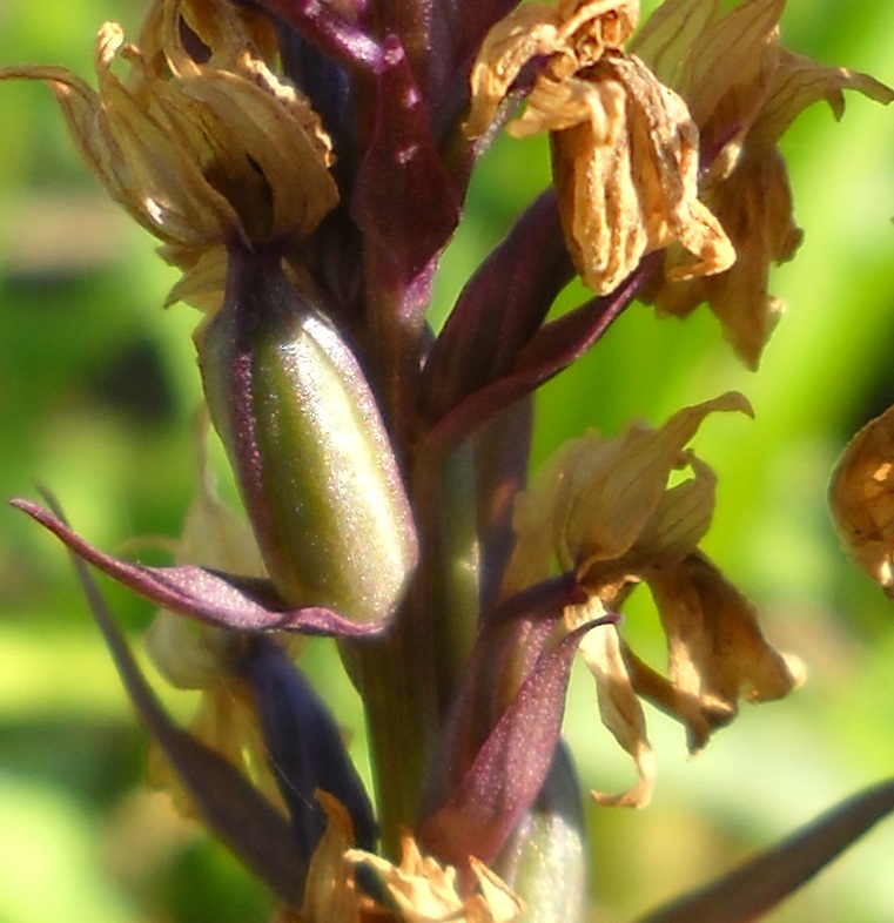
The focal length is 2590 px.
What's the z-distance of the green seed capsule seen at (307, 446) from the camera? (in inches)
The green seed capsule seen at (307, 446) sits about 3.7in away.
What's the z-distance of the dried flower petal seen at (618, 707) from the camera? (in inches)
The dried flower petal seen at (618, 707) sits about 4.0in away.
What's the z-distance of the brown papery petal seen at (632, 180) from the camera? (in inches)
The brown papery petal seen at (632, 180) sits about 3.6in away.
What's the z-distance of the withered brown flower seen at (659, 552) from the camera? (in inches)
The withered brown flower seen at (659, 552) sits about 4.0in away.
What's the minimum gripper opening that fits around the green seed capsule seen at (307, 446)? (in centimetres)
Probably around 0.6cm.
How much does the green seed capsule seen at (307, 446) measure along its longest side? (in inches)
Estimated 0.6in.
